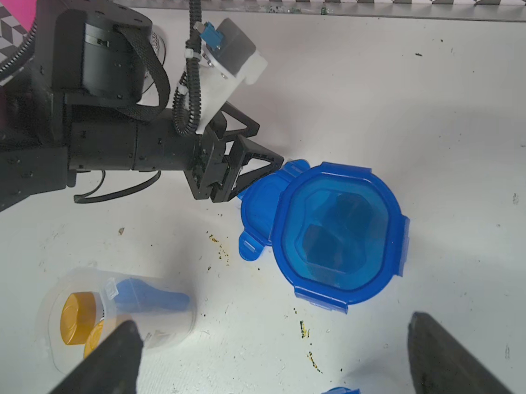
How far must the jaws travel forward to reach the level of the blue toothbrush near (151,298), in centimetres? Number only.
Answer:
15.4
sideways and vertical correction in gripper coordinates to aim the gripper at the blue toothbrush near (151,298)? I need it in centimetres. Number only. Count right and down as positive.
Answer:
-10.5, 16.6
